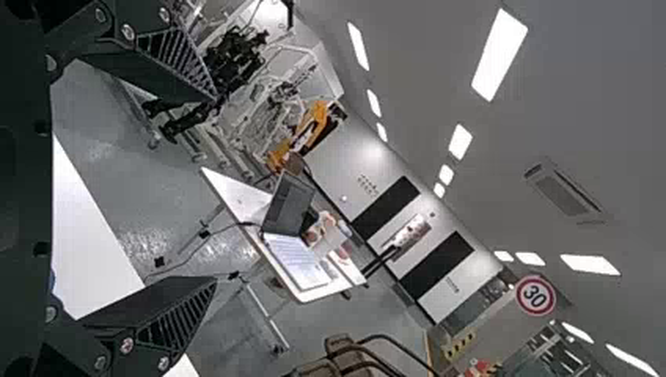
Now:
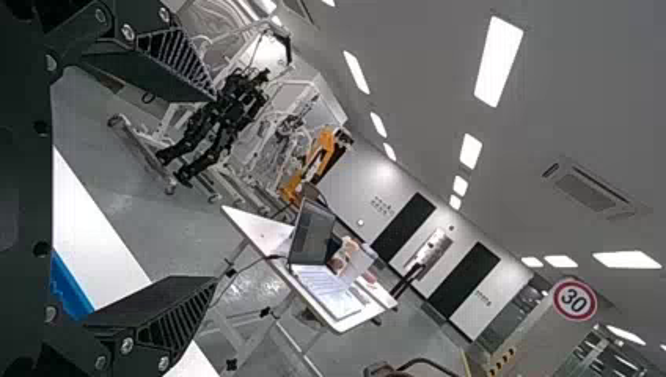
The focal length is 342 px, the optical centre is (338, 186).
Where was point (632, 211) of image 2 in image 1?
[602, 219]
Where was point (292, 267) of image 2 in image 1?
[265, 236]
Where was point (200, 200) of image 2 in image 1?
[183, 158]
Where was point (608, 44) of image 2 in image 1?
[607, 54]
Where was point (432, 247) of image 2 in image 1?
[411, 231]
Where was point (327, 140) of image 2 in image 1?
[320, 112]
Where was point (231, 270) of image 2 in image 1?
[205, 232]
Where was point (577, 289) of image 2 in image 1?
[539, 286]
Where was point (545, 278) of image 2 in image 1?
[514, 273]
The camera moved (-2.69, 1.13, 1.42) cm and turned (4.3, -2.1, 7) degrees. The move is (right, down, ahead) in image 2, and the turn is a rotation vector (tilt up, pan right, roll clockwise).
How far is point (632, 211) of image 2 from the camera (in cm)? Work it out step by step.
In image 1: (602, 219)
Lens distortion: small
With the camera's turn undone = (602, 219) rotated by (-4.3, 2.1, -7) degrees = (628, 212)
Parallax in x = 628 − 632 = -4 px, too small to triangulate
Estimated depth ≈ 328.5 cm
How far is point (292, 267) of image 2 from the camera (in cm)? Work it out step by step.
In image 1: (265, 236)
Lens distortion: small
With the camera's turn undone = (265, 236) rotated by (-4.3, 2.1, -7) degrees = (285, 270)
Parallax in x = 285 − 292 = -7 px, too small to triangulate
Estimated depth ≈ 112.6 cm
